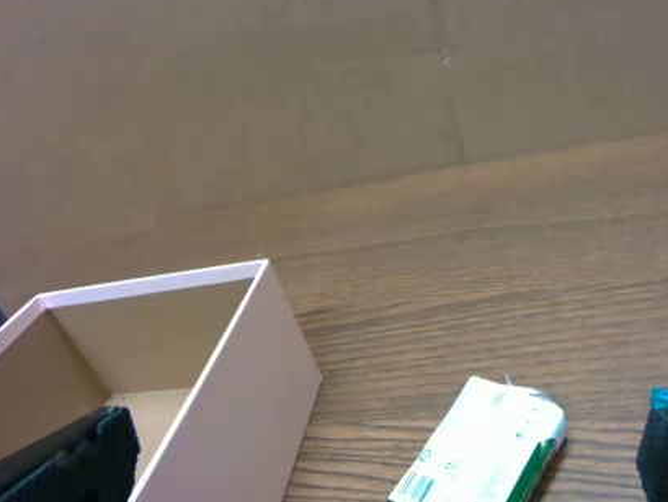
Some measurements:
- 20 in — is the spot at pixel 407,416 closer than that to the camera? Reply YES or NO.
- YES
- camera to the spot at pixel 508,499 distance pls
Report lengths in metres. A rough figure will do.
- 0.23 m
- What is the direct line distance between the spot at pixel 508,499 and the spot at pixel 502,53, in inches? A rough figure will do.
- 18 in
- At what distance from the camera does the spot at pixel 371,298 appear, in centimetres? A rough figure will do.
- 45 cm
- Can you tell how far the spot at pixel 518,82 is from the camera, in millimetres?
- 545 mm
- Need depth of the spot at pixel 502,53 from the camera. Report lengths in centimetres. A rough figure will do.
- 53 cm
